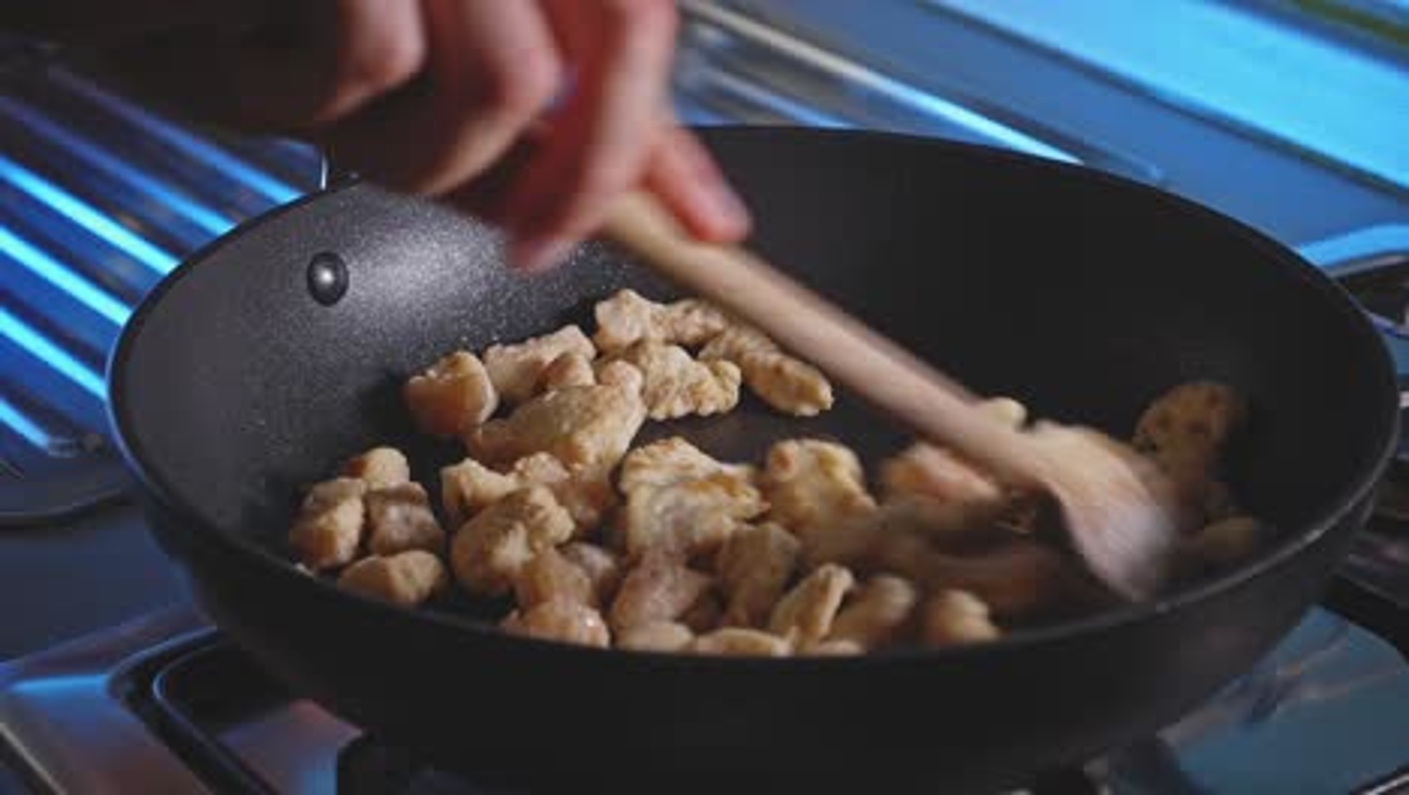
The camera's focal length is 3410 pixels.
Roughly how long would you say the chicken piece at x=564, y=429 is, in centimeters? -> Estimated 4.0 centimeters.
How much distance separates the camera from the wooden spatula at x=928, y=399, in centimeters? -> About 69.4 centimeters from the camera.
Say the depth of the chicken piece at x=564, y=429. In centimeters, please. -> Roughly 77.4 centimeters.
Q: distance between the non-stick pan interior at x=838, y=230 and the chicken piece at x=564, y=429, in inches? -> Best guess: 3.8 inches.
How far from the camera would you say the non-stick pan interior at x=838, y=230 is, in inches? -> Around 32.5 inches.
